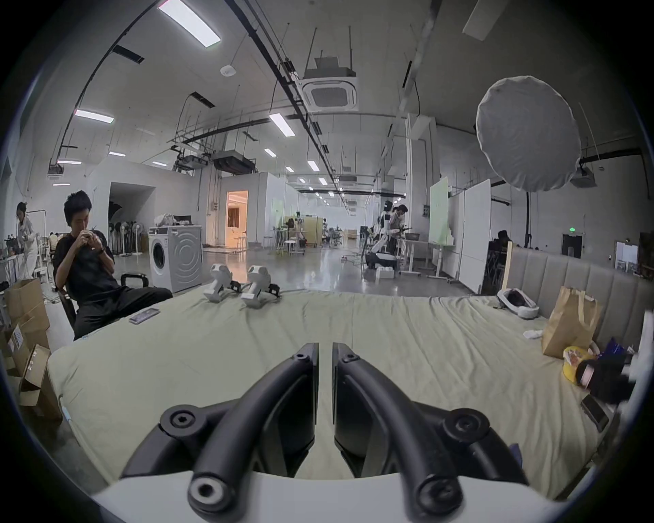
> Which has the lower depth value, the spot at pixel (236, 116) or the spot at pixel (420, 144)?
The spot at pixel (236, 116) is the nearer one.
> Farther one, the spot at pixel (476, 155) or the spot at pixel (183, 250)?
The spot at pixel (476, 155) is further away.
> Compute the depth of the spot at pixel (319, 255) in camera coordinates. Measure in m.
Roughly 5.88 m from the viewpoint.
